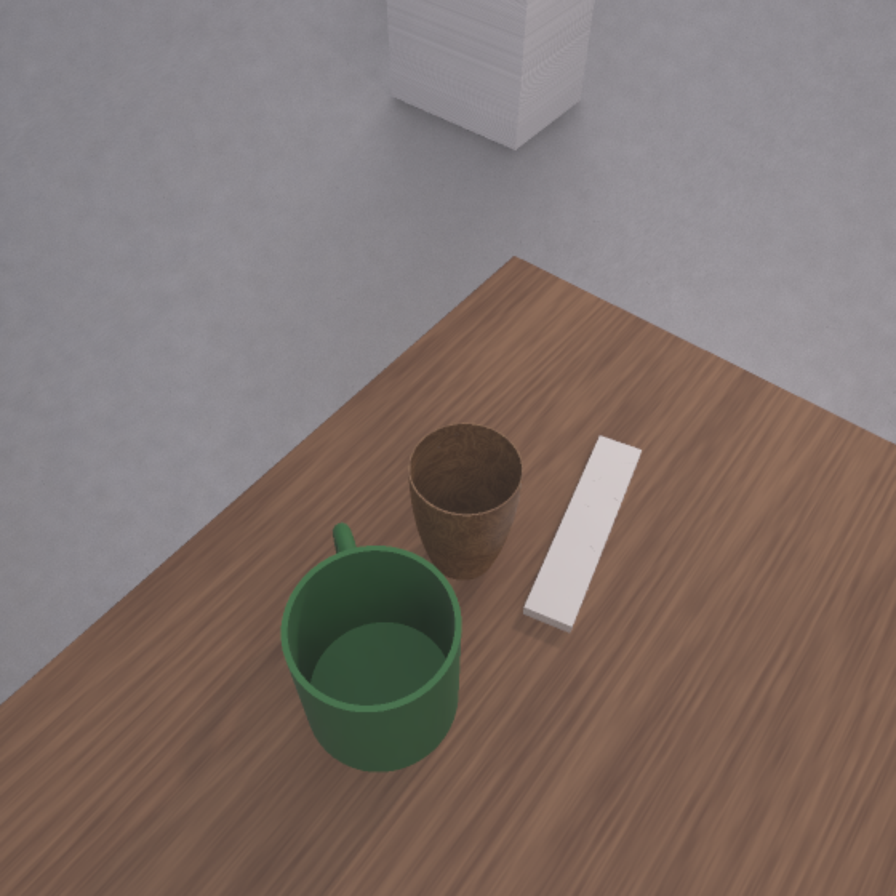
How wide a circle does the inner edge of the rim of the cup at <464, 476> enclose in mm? 63mm
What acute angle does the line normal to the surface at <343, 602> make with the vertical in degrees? 90°
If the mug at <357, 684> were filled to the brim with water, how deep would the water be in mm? 84mm
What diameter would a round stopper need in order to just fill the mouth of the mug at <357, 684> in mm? 82mm
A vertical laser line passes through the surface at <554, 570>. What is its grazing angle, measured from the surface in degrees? 90°
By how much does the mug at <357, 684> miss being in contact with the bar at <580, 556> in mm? 54mm
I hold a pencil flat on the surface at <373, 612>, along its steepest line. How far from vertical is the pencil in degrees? 0°
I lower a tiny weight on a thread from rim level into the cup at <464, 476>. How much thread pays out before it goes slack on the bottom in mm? 88mm
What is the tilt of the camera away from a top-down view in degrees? 38°
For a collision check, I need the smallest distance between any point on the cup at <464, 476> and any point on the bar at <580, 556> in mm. 28mm
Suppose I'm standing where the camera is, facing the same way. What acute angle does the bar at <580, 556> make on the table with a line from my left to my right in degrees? 65°
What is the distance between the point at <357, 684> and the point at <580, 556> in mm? 160mm
